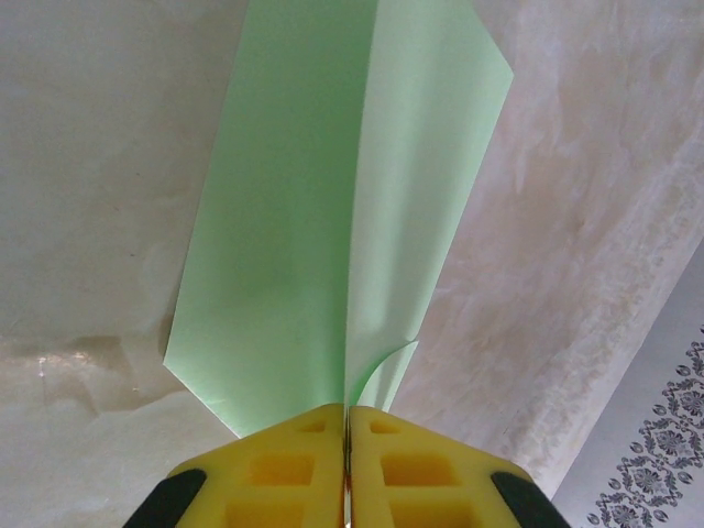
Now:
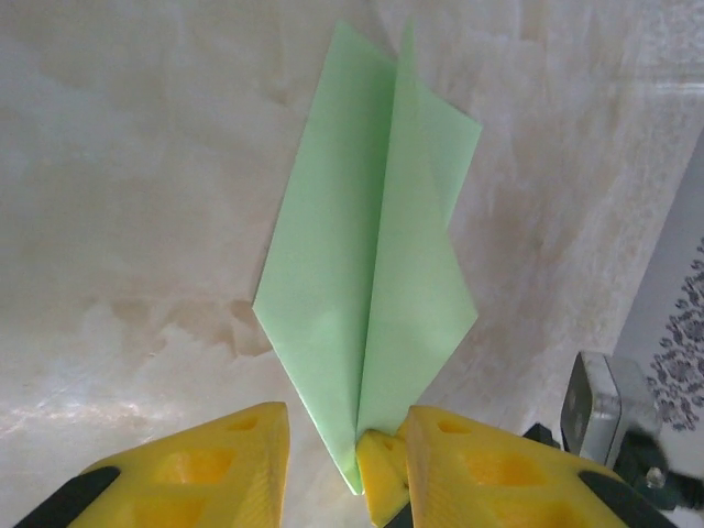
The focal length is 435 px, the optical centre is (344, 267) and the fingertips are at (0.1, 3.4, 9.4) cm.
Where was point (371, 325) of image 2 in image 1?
[347, 350]
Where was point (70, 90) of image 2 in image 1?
out of view
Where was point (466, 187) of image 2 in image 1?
[490, 153]
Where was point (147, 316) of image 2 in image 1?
out of view
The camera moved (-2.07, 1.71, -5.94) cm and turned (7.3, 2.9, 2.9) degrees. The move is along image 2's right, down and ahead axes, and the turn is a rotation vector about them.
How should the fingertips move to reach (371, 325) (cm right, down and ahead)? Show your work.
Match in image 1: (347, 350)
Lens distortion: small
With the camera's turn undone = (347, 350) rotated by (-7.3, -2.9, -2.9) degrees = (330, 410)
Shift in y = 410 - 325 = 85 px
Pixels from centre = 410 - 267 = 143 px
Depth = (focal length * move down - pixels from centre * move ahead) / shift = (435 * 1.71 - 143 * (-5.94)) / 85 = (743.85 - (-849.42)) / 85 = 1593.27 / 85 = 18.7 cm
Right of the camera = (x - centre x) * depth / focal length = (371 - 344) * 18.7 / 435 = 1.2 cm
Down from the camera = (y - centre y) * depth / focal length = (325 - 267) * 18.7 / 435 = 2.5 cm
Offset = (right, down, depth) - fingertips = (1.2, 2.5, 18.7) - (0.1, 3.4, 9.4) = (1.1, -0.9, 9.3) cm
Is that point where the fingertips would close? no
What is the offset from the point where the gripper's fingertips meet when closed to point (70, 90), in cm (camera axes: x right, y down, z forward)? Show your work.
Match in image 1: out of view, so can't triangulate
Depth ≈ 9.7 cm
Right of the camera = (x - centre x) * depth / focal length = (70 - 344) * 9.7 / 435 = -6.1 cm
Down from the camera = (y - centre y) * depth / focal length = (90 - 267) * 9.7 / 435 = -3.9 cm
Offset = (right, down, depth) - fingertips = (-6.1, -3.9, 9.7) - (0.1, 3.4, 9.4) = (-6.2, -7.3, 0.3) cm
Is that point where the fingertips would close? no
